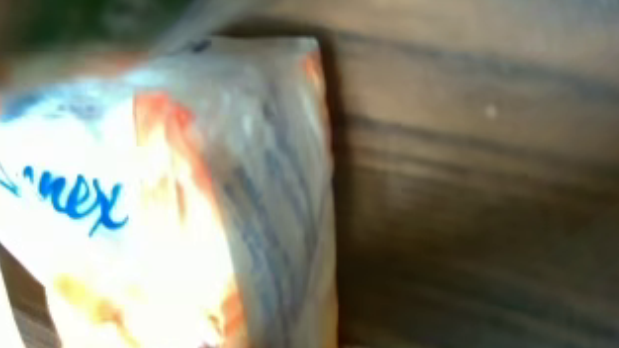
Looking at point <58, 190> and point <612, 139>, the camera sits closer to point <612, 139>.
